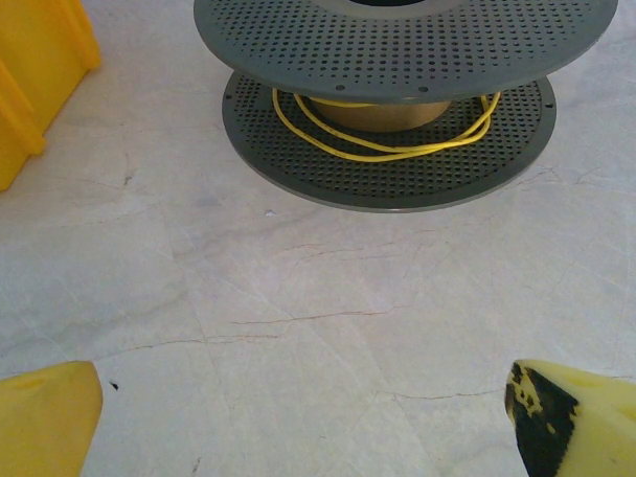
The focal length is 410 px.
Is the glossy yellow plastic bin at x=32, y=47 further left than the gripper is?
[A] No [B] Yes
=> B
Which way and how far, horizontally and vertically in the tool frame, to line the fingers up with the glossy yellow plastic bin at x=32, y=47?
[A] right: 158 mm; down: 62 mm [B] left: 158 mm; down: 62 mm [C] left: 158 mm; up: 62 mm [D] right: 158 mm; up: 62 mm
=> C
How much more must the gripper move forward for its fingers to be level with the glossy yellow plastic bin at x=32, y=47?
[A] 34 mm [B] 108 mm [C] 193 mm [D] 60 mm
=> C
